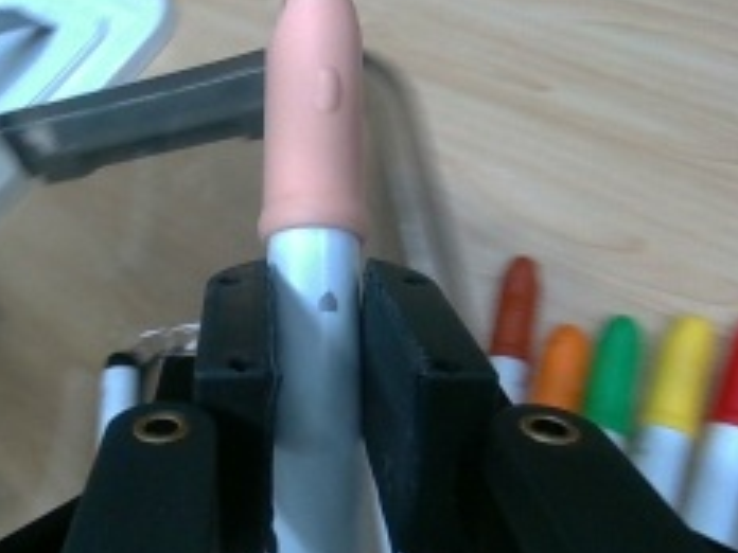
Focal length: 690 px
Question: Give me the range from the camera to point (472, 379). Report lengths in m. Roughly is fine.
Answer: 0.08 m, roughly.

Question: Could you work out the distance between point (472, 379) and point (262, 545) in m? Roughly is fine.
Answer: My estimate is 0.03 m.

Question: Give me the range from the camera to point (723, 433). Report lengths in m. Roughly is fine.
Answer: Looks like 0.25 m.

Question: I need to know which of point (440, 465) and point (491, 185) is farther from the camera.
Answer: It's point (491, 185).

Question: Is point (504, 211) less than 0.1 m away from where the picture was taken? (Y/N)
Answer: N.

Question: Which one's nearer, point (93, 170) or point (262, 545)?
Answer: I'd say point (262, 545).

